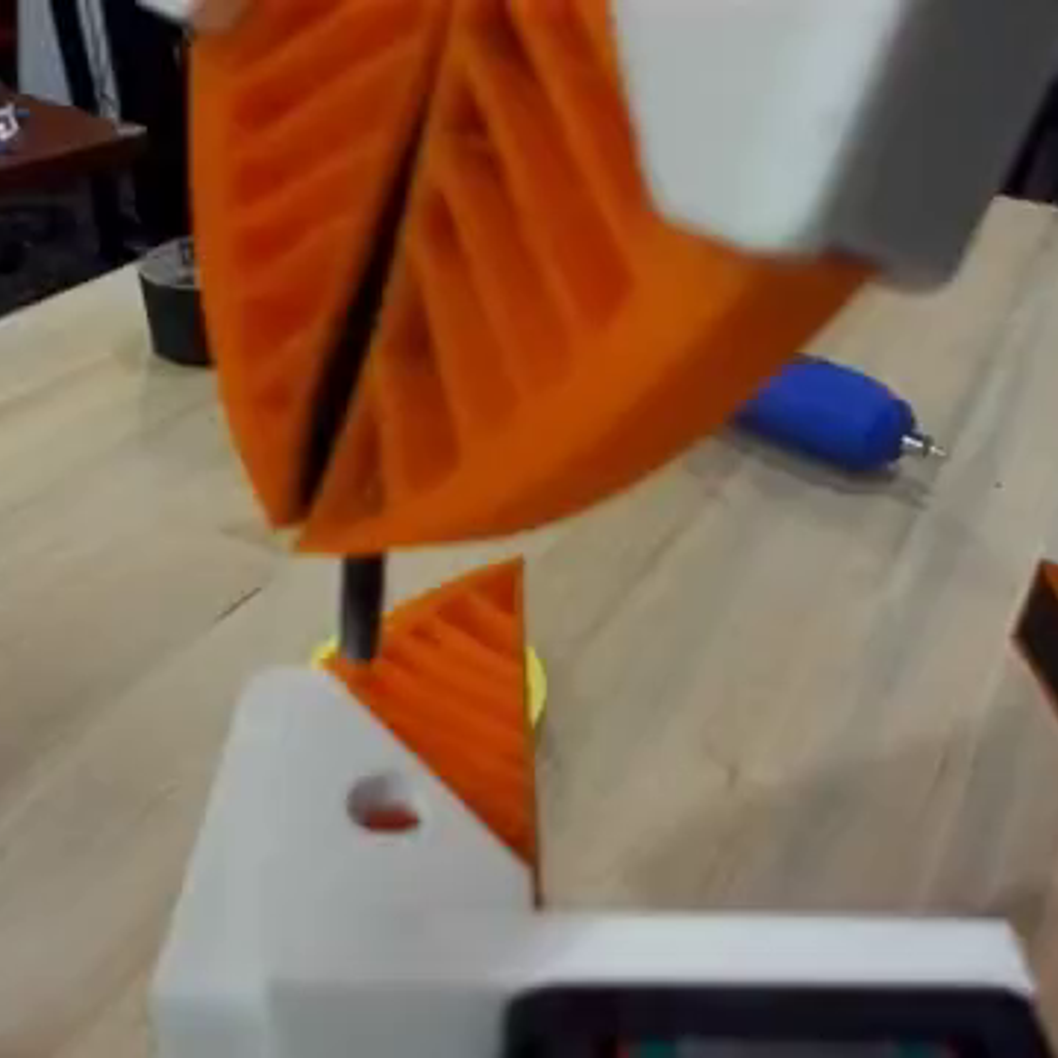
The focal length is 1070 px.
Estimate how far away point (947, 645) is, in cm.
43.4
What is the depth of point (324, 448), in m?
0.137
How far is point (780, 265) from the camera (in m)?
0.088
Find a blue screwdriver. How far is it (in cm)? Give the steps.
Location: (824, 412)
Opposite edges: (830, 462), (863, 374)
Apparent span = √((863 − 830)² + (462 − 374)²) = 94 px
Real span ≈ 4.5 cm
Distance from the camera = focal length × real span / apparent span = 1070 × 4.5 / 94 = 51.2 cm
